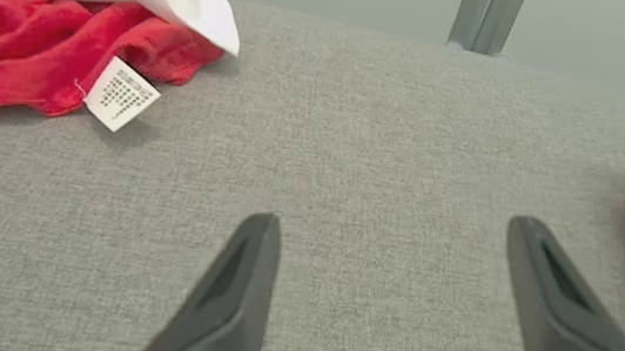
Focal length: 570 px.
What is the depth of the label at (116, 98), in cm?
24.2
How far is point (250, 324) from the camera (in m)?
0.09
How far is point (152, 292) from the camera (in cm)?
20.4
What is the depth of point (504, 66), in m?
0.44
